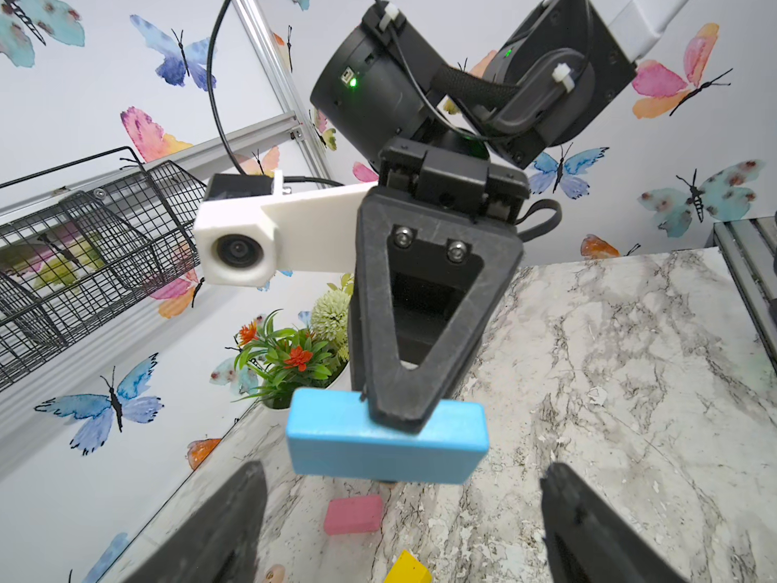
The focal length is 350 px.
- the plain light blue block @ (x=338, y=445) lateral side: left
- up/down move to align with the plain light blue block @ (x=338, y=445) (tool frame) (centimeters; count down as positive): -0.9
